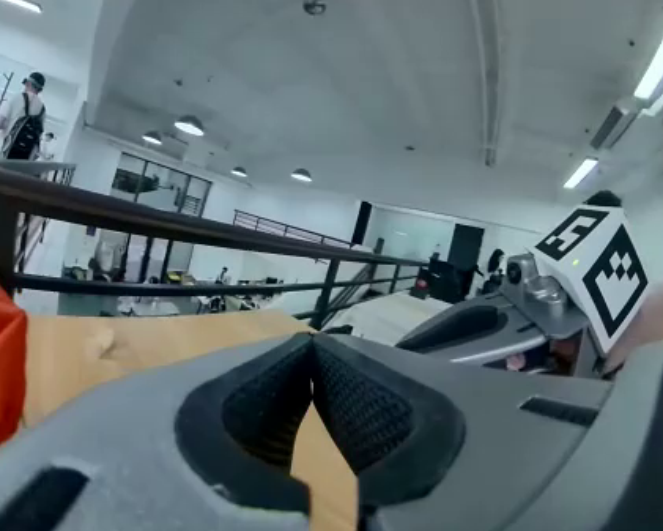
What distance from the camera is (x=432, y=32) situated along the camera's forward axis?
178.1 cm

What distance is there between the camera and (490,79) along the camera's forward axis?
2.10m

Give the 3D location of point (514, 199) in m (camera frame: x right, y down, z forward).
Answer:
(3.896, -1.219, 4.296)

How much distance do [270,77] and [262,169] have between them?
9.586 ft

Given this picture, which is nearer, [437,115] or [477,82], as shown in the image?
[477,82]

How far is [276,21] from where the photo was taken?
1888 mm

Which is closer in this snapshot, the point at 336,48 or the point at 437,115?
the point at 336,48

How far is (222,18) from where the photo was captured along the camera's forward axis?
1796 millimetres

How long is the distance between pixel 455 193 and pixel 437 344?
18.136ft

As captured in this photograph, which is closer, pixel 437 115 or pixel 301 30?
pixel 301 30

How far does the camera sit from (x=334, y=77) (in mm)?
2919

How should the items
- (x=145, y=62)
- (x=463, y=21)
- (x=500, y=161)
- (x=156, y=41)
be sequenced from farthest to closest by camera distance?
1. (x=500, y=161)
2. (x=145, y=62)
3. (x=156, y=41)
4. (x=463, y=21)

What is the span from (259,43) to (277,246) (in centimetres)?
330.7

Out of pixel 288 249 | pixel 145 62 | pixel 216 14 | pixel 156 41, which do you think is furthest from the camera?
pixel 145 62

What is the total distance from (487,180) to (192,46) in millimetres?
6147

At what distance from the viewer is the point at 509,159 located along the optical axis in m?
4.00

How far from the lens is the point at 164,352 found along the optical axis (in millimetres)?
424

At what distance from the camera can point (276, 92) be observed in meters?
3.43

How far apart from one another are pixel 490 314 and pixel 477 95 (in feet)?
13.06

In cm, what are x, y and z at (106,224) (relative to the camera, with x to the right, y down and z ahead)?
(-54.9, -7.5, 43.1)

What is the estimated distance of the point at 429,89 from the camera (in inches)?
109.63

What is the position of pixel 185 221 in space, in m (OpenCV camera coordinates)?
(-0.420, -0.114, 0.599)

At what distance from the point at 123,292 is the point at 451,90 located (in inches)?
161.66
